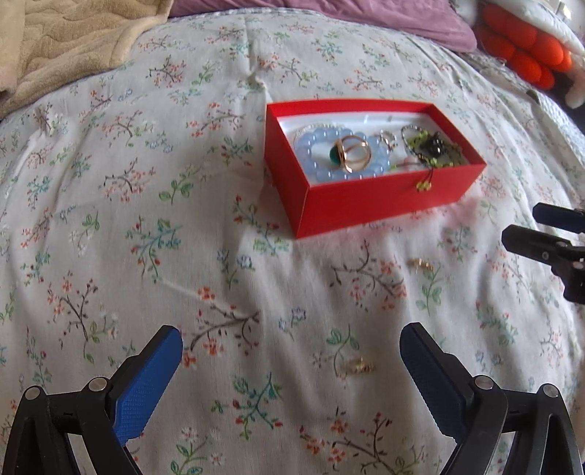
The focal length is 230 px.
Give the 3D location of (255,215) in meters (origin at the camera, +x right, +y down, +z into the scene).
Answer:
(-0.027, -0.022, 0.193)

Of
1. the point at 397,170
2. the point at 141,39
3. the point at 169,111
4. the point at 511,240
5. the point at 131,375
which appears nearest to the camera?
the point at 131,375

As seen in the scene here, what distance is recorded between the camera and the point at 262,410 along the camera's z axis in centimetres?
13.4

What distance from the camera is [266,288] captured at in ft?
0.557

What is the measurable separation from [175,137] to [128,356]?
0.652 ft

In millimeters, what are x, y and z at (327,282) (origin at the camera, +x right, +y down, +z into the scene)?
(24, 25, 180)

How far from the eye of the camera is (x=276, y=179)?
20.7 cm

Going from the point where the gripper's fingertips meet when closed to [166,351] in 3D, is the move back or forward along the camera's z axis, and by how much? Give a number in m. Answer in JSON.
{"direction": "back", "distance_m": 0.042}

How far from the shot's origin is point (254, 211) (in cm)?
19.4

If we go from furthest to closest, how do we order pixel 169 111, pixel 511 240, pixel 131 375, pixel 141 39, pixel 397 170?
pixel 141 39 → pixel 169 111 → pixel 397 170 → pixel 511 240 → pixel 131 375

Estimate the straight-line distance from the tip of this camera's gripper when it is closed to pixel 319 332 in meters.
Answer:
0.042

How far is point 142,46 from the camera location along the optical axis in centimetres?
28.5

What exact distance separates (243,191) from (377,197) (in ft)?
0.328

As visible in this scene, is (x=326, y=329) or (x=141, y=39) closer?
(x=326, y=329)

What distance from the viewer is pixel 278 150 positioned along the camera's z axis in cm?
18.6

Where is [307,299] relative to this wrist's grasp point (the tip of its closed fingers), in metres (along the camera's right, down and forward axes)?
(0.010, 0.001, 0.043)

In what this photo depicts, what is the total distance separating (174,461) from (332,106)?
0.283 m

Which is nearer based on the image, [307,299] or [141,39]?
[307,299]

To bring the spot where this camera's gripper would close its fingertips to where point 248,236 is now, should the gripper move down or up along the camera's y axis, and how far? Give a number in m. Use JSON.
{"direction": "up", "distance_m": 0.041}

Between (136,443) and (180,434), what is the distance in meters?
0.032

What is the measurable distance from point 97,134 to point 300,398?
33.4 cm

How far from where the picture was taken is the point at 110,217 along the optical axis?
0.181 m

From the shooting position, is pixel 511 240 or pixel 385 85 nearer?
pixel 511 240

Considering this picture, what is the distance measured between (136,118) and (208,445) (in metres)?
0.310

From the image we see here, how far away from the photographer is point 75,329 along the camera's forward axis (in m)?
0.136

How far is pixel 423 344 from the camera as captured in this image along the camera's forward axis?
8.5cm

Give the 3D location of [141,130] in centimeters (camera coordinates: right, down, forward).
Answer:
(-15.8, -12.0, 22.9)
